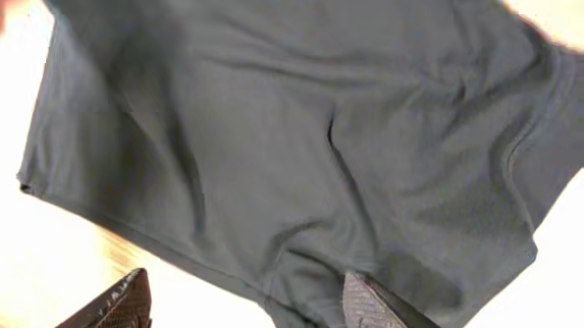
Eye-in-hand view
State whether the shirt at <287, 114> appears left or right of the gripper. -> Right
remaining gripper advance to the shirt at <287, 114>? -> 23.1 centimetres
